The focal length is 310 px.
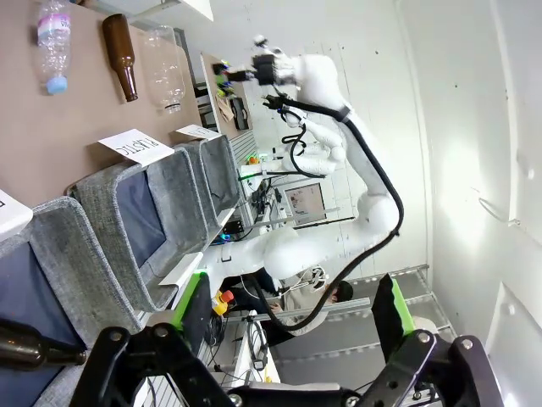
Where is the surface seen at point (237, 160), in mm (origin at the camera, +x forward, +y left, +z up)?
(2035, 224, 318)

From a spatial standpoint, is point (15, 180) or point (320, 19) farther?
point (320, 19)

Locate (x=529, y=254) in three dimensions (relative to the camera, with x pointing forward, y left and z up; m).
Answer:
(1.563, -1.787, -0.322)

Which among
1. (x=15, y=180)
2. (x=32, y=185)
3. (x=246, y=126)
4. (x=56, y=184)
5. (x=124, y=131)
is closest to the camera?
(x=15, y=180)

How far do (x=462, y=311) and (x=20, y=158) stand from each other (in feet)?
11.918

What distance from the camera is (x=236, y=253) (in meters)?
0.963

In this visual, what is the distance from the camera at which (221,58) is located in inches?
127.95

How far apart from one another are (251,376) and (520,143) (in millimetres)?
2083

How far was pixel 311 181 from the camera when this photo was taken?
2910 millimetres

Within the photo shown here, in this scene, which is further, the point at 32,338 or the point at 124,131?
the point at 124,131

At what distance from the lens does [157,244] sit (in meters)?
0.623

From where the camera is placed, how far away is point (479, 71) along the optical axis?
68.91 inches

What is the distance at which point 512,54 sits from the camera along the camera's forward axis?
130.6cm

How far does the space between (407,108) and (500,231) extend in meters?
1.840

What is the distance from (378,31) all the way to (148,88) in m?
3.183

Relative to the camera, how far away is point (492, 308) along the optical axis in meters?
2.125

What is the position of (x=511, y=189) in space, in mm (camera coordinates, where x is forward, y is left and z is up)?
(1676, -1683, 130)

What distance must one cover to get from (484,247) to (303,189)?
5.905 ft

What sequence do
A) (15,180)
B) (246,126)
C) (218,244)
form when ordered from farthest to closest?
(246,126) → (218,244) → (15,180)

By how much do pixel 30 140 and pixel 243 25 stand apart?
3402 mm

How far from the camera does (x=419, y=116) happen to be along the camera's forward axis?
10.431 ft

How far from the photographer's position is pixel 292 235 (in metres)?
0.933

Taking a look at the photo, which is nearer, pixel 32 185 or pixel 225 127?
pixel 32 185
